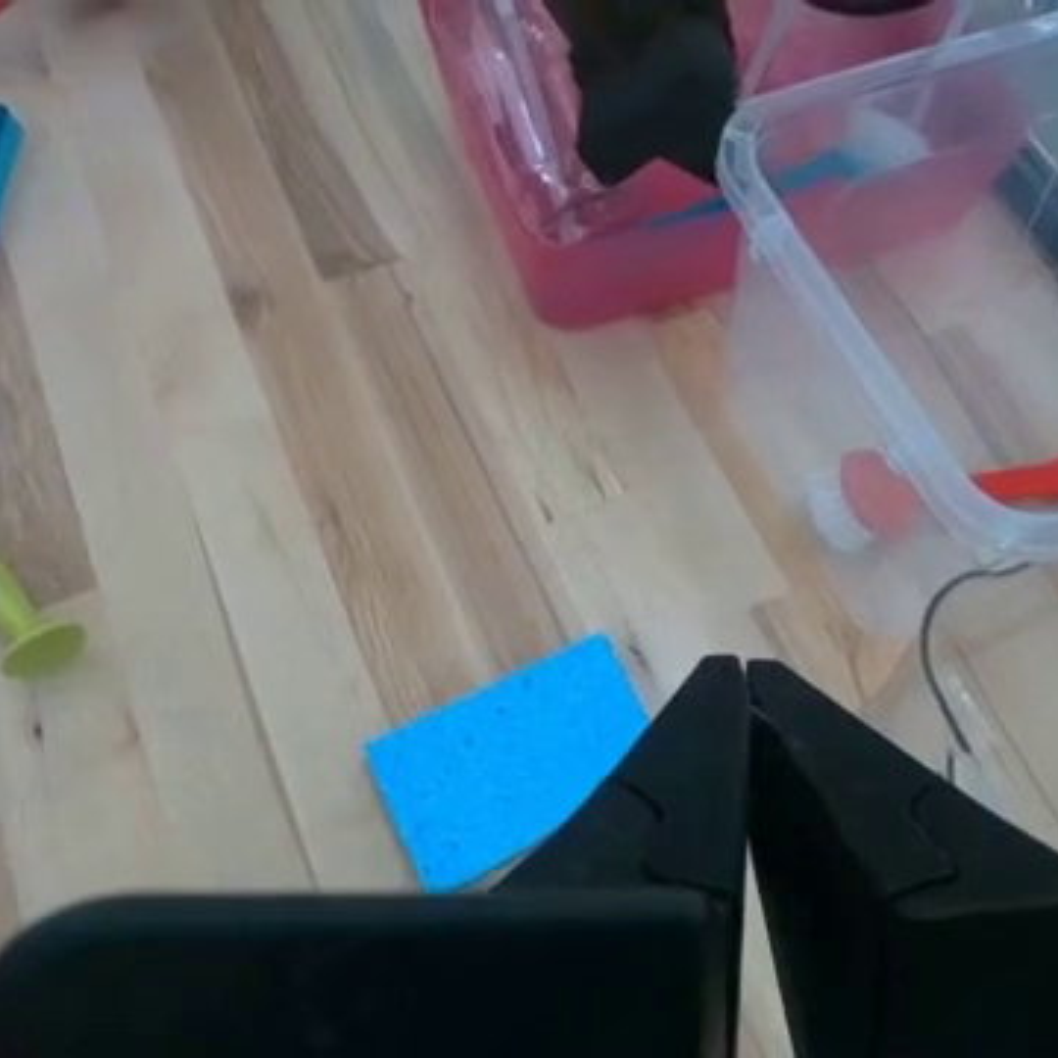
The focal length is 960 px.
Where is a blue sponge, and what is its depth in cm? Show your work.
Position in the image: (486, 774)
Opposite edges: (394, 823), (638, 707)
Apparent size = √((638 - 394)² + (823 - 707)²) = 270 px
Real size ≈ 10.1 cm
Distance = focal length · real size / apparent size = 960 · 10.1 / 270 = 35.9 cm
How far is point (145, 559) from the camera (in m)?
0.394
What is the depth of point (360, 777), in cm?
36.6
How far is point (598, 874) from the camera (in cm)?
6.0
